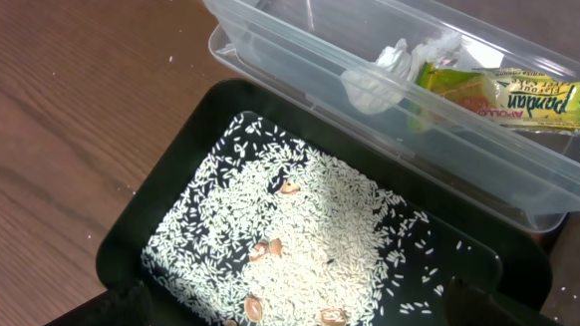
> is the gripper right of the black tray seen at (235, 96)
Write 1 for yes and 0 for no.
1
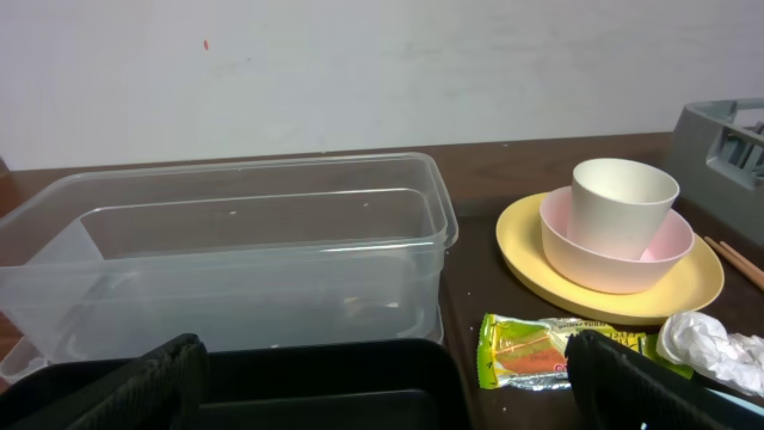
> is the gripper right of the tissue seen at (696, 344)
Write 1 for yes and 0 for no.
0
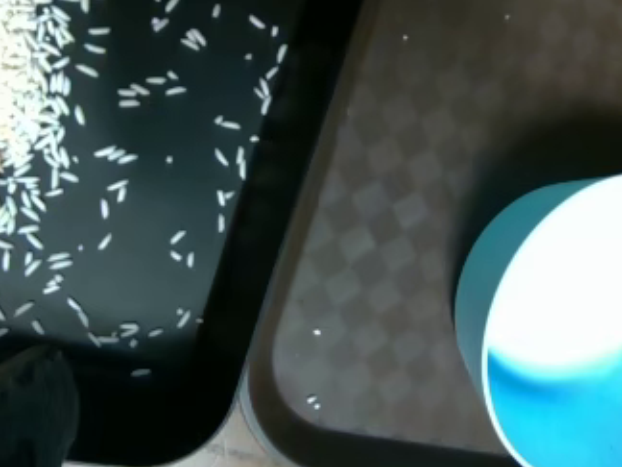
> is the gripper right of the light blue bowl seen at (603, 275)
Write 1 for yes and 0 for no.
0
